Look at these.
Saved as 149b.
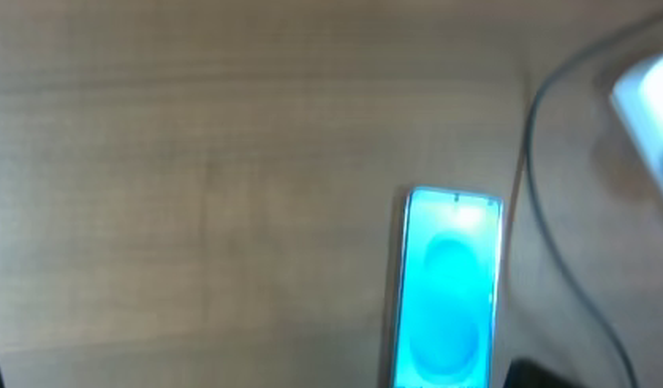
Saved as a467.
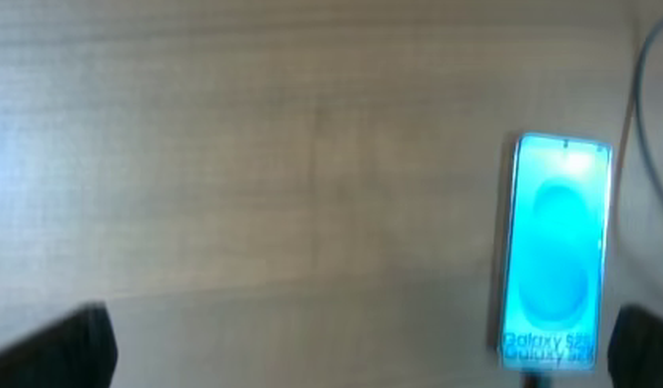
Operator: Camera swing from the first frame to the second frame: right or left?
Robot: left
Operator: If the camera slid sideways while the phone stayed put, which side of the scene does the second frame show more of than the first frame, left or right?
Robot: left
